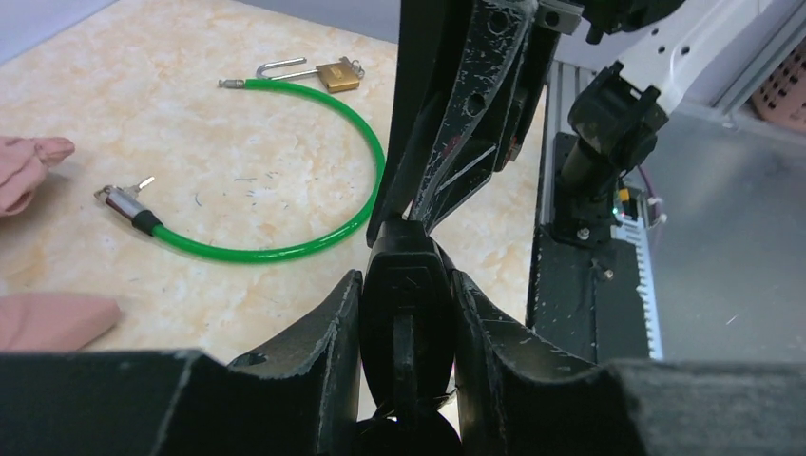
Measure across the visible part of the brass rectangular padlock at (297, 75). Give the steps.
Real size ≈ 15.3 cm
Opposite edges: (256, 75), (363, 75)
Size in the image = 363 - 256 = 107 px
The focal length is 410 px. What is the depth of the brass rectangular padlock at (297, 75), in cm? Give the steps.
Depth = focal length · real size / size in the image = 410 · 15.3 / 107 = 58.6 cm
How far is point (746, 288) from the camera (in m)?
0.460
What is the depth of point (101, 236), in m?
0.394
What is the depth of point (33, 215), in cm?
39.7
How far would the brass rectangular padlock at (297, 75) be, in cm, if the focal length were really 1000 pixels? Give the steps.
Depth = focal length · real size / size in the image = 1000 · 15.3 / 107 = 143.0 cm
